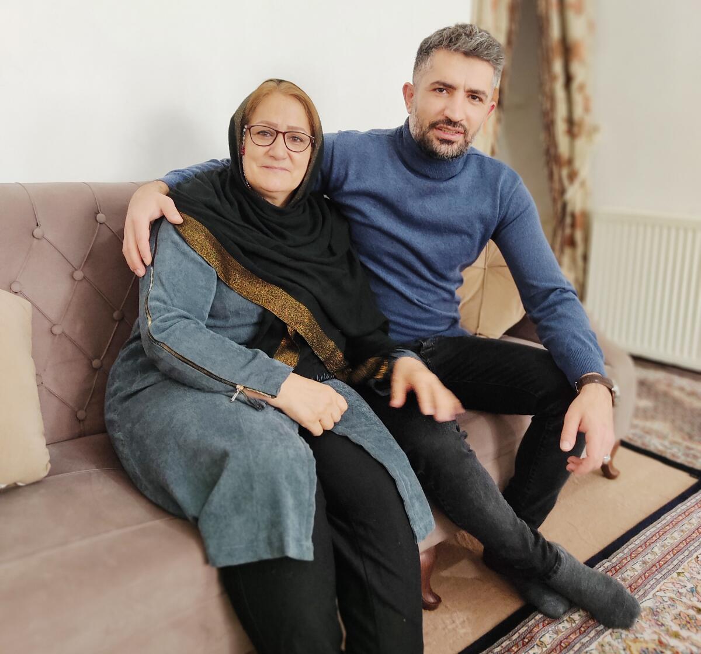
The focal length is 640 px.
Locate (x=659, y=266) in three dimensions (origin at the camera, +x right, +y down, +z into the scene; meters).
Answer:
(1.48, -0.29, 3.06)

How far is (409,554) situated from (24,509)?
71cm

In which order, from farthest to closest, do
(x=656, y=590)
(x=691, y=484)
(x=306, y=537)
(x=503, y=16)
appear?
1. (x=503, y=16)
2. (x=691, y=484)
3. (x=656, y=590)
4. (x=306, y=537)

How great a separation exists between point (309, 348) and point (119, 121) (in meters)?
0.85

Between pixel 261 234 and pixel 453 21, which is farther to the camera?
pixel 453 21

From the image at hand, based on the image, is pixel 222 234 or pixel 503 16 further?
pixel 503 16

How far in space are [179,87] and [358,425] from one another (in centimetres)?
112

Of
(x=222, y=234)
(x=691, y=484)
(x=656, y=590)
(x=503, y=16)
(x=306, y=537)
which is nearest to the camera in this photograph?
(x=306, y=537)

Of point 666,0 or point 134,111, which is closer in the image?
point 134,111

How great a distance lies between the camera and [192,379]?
4.04 ft

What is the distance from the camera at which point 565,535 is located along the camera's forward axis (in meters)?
1.83

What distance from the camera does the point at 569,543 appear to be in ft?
5.86

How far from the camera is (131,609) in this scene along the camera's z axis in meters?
1.02

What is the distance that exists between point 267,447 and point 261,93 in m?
0.77

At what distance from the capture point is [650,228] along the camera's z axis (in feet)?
10.1

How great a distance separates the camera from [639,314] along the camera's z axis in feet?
10.5

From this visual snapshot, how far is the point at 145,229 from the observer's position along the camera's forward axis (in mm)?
1302

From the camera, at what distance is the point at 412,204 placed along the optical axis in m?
1.65

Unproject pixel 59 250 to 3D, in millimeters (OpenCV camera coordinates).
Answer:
(-664, -175, 1455)

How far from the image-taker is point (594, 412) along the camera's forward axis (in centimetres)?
139

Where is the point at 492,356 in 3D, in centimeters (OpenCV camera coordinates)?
(36, 7, 162)

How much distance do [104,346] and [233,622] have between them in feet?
2.37

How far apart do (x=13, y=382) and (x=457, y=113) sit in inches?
45.9
